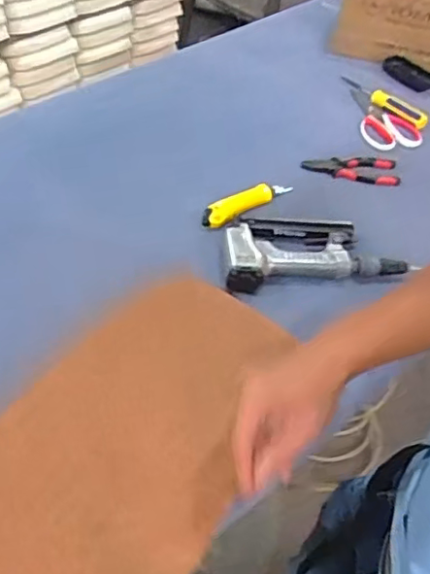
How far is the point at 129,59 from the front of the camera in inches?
75.57

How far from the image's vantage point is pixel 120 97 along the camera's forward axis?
1032 mm

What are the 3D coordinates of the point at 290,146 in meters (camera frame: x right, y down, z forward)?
(0.137, -0.259, 1.073)

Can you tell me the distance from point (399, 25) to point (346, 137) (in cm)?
23.8

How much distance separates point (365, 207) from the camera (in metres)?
0.942

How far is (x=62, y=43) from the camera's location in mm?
1694

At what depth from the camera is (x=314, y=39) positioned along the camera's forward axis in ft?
4.093

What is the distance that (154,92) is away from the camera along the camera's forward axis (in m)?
1.072

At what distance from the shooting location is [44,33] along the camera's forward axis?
1.639 m

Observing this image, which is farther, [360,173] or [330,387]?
[360,173]

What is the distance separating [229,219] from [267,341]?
0.283 m

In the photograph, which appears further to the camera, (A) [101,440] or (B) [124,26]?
(B) [124,26]

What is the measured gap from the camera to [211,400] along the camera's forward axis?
57.5cm

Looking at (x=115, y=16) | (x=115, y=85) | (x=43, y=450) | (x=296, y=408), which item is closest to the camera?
(x=296, y=408)

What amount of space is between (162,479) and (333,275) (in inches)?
15.73

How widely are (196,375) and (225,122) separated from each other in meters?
0.638

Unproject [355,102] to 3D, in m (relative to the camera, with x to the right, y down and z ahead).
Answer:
(0.265, -0.352, 1.125)

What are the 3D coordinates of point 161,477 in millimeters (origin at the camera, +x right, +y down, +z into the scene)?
(-50, 178, 521)

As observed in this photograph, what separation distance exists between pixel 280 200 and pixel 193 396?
1.442 feet

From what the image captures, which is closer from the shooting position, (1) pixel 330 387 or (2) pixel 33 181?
(1) pixel 330 387

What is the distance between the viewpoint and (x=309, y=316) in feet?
2.610

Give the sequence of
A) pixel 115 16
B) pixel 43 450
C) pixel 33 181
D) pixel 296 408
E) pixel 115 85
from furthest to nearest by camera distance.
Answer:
pixel 115 16, pixel 115 85, pixel 33 181, pixel 43 450, pixel 296 408

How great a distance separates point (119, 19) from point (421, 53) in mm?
1019
